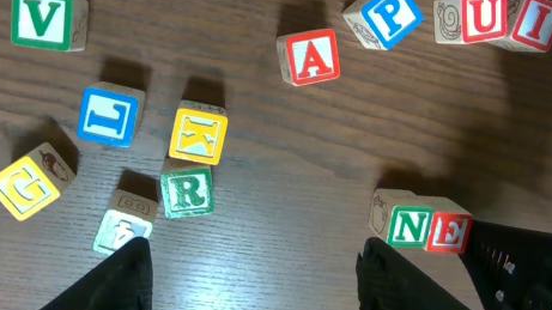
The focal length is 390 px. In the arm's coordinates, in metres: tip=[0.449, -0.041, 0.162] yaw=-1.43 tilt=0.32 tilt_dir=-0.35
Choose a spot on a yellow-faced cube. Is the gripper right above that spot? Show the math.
Yellow-faced cube: pixel (199, 129)
Spot straight below the gripper: (214, 138)
Offset right in the picture: about -0.008 m
Offset up in the picture: about 0.005 m
Picture right, in the arm's axes = (cos(yaw), sin(yaw)) = (cos(-1.43), sin(-1.43)) = (0.140, -0.990)
Picture up, in the arm's axes = (-sin(yaw), cos(yaw)) = (0.990, 0.140)
Move = offset right * picture right + offset up * picture up = -0.008 * (0.140, -0.990) + 0.005 * (0.990, 0.140) = (0.004, 0.009) m
Goal = tip + move = (0.449, -0.041) + (0.004, 0.009) = (0.453, -0.032) m
Length of the move = sqrt(0.004^2 + 0.009^2) = 0.010 m
Lined up (within 0.02 m)? 0.010 < 0.02, so yes
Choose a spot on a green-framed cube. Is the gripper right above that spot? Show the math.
Green-framed cube: pixel (50, 13)
Spot straight below the gripper: (214, 138)
Offset right in the picture: about -0.086 m
Offset up in the picture: about 0.070 m
Picture right, in the arm's axes = (cos(yaw), sin(yaw)) = (cos(-1.43), sin(-1.43)) = (0.140, -0.990)
Picture up, in the arm's axes = (-sin(yaw), cos(yaw)) = (0.990, 0.140)
Move = offset right * picture right + offset up * picture up = -0.086 * (0.140, -0.990) + 0.070 * (0.990, 0.140) = (0.057, 0.095) m
Goal = tip + move = (0.449, -0.041) + (0.057, 0.095) = (0.506, 0.054) m
Length of the move = sqrt(0.057^2 + 0.095^2) = 0.111 m
Lined up (within 0.02 m)? 0.111 >= 0.02, so no
